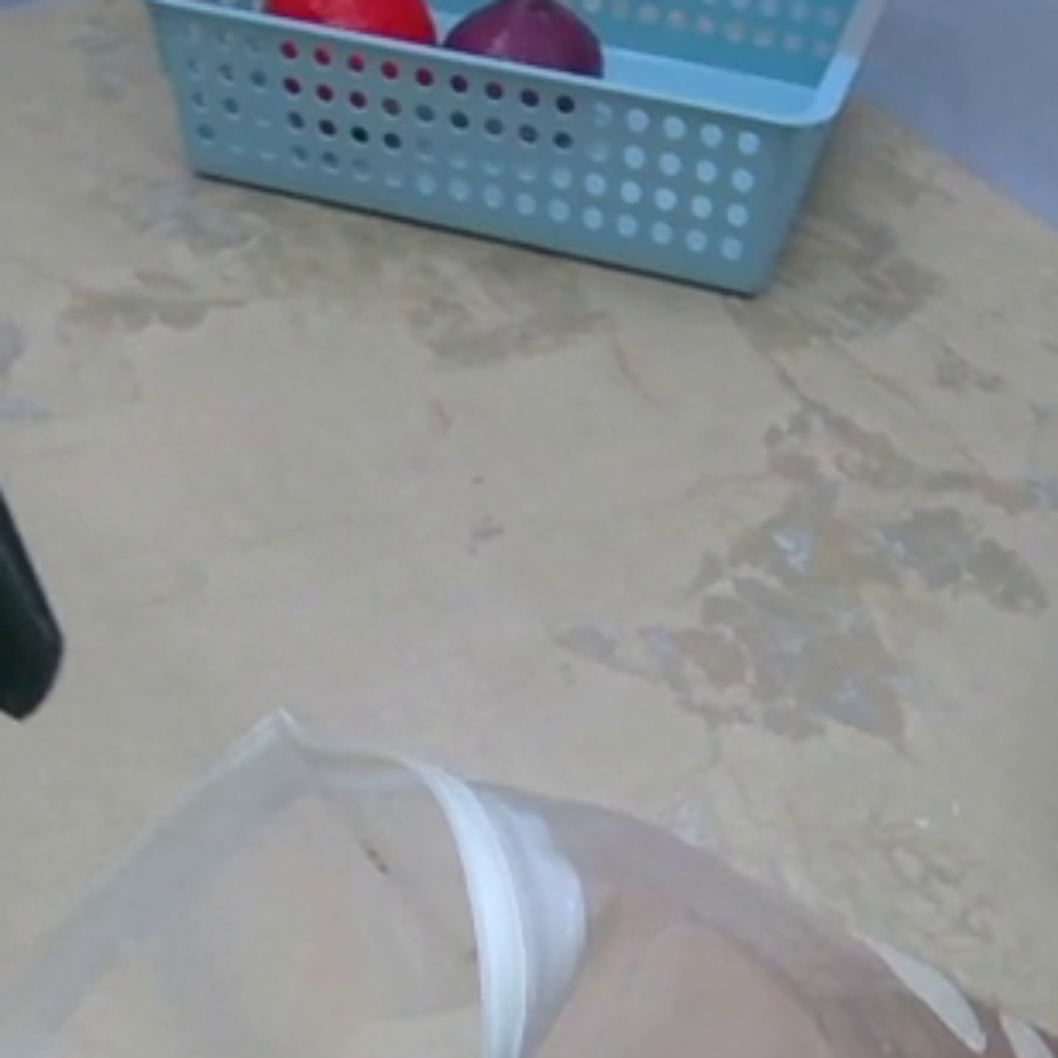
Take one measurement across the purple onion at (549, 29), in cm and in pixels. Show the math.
Physical span ~ 5.7 cm
Edge pixels: (471, 13), (595, 39)
Span in the image = sqrt((595 - 471)**2 + (39 - 13)**2) = 127 px
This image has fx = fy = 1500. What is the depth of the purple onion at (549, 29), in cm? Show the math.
Distance from the camera = focal length * physical span / span in the image = 1500 * 5.7 / 127 = 67.3 cm
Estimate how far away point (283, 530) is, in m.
0.528
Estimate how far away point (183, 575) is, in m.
0.513
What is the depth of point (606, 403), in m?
0.582
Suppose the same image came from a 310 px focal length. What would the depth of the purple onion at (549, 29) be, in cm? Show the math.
Distance from the camera = focal length * physical span / span in the image = 310 * 5.7 / 127 = 13.9 cm
